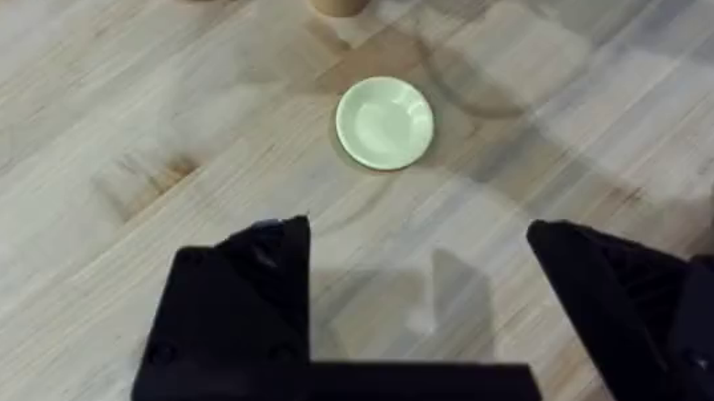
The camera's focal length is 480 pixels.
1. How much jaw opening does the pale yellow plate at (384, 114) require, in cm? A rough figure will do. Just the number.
8
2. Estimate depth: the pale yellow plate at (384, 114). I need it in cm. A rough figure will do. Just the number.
40
